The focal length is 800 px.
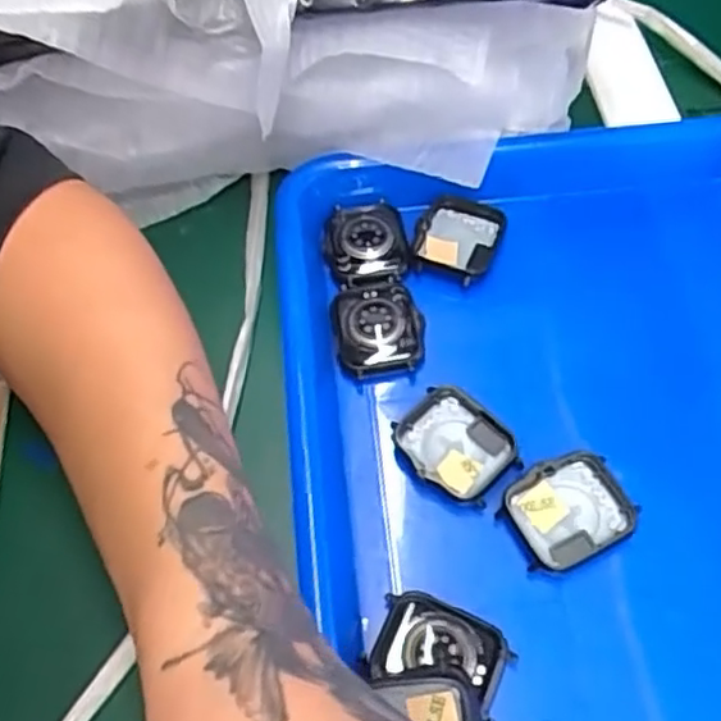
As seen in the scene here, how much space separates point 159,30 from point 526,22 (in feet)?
0.51

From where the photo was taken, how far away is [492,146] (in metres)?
0.38

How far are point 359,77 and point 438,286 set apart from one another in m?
0.10

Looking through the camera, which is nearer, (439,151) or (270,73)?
(270,73)

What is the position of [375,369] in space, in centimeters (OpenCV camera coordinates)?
(0.7, 0.3, 34.0)

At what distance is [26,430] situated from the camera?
0.30 m

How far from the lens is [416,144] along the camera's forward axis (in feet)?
1.24

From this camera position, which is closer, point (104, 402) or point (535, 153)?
point (104, 402)

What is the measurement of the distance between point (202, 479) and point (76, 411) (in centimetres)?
6.3

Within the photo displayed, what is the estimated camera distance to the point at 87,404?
239 mm

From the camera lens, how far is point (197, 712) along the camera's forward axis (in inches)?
6.37

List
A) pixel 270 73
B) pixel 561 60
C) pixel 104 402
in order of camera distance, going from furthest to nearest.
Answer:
pixel 561 60, pixel 270 73, pixel 104 402

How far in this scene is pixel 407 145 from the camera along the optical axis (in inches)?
14.90

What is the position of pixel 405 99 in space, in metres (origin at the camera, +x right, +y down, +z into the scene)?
(0.021, -0.119, 0.360)

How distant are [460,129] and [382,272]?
7.8 centimetres

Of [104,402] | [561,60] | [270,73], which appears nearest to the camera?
[104,402]

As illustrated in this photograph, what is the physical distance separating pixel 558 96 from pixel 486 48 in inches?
2.54

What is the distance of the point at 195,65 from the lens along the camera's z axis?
0.32m

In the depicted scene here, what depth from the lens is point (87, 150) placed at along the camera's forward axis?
360mm

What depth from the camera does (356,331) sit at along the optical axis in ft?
1.13

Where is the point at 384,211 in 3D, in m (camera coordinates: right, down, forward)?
(0.012, -0.072, 0.382)

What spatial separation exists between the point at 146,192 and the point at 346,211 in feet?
0.33
